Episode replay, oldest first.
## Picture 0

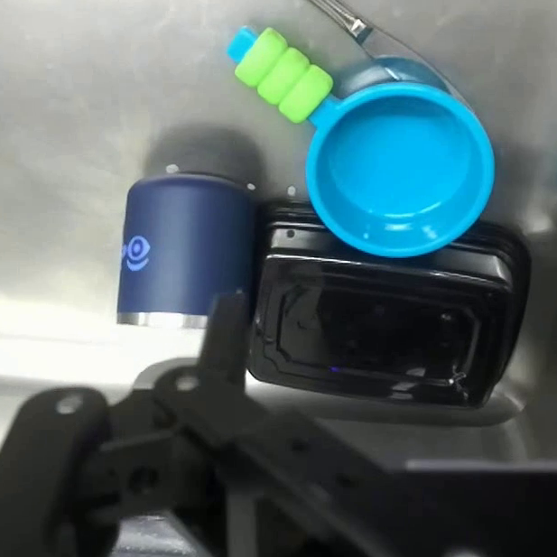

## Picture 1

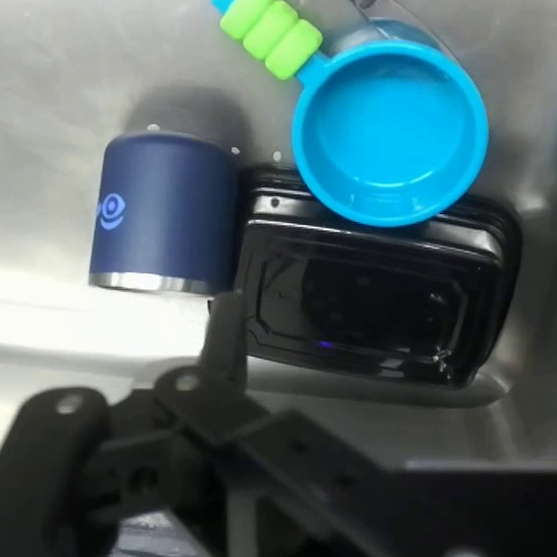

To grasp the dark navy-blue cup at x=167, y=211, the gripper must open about 89 mm.
